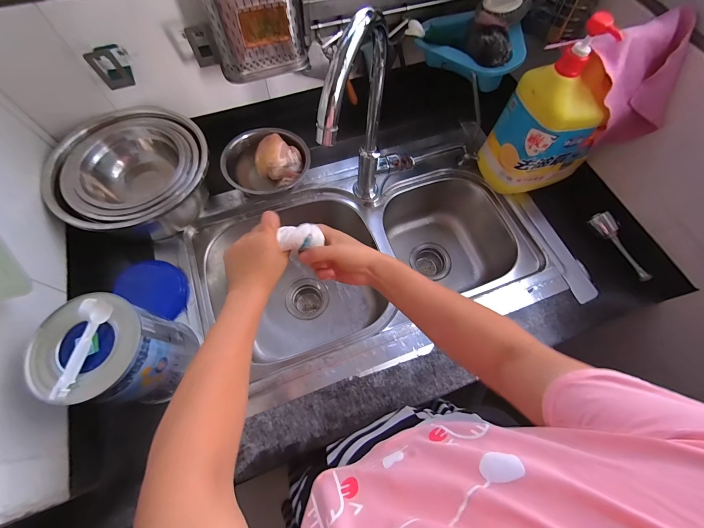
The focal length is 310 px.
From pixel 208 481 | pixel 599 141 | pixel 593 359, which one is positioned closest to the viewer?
pixel 208 481

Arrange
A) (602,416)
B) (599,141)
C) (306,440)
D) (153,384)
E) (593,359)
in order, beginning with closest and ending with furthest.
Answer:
(602,416), (153,384), (306,440), (599,141), (593,359)

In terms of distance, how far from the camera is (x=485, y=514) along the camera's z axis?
19.7cm

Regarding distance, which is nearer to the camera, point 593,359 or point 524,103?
point 524,103

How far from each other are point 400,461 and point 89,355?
0.37m

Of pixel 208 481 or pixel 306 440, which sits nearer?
pixel 208 481

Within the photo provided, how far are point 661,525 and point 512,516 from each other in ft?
0.23

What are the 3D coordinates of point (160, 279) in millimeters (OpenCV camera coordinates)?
(-352, 28, 566)

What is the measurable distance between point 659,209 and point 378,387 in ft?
2.20

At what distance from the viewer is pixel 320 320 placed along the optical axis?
2.524ft

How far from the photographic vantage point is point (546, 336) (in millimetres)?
568

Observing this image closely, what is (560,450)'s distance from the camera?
21.6 cm

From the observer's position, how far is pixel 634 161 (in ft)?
2.06

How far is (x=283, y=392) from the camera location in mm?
527

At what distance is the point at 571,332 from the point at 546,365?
34.3 centimetres

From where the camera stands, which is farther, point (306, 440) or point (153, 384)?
point (306, 440)

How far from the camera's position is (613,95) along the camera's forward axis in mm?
489

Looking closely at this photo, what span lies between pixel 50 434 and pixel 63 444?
2.2 cm

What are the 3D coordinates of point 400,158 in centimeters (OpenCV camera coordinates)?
(9.8, -21.3, 61.9)

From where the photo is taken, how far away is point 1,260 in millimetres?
374

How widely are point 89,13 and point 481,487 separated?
2.558 ft

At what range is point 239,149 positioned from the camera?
24.81 inches

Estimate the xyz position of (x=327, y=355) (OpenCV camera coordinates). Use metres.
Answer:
(-0.043, 0.162, 0.543)
